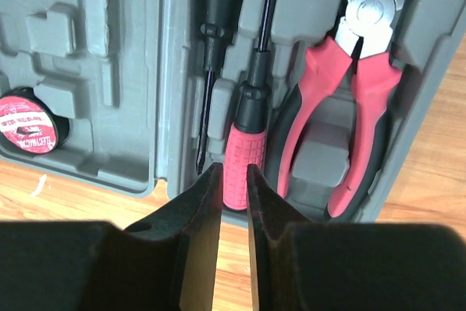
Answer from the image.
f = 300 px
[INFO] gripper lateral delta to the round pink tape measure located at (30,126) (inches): left 5
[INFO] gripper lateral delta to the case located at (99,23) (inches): left 3
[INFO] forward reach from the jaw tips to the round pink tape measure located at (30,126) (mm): 47
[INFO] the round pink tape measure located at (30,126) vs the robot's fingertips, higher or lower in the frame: higher
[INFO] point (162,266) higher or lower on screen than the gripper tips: lower
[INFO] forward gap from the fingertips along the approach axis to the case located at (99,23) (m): 0.06
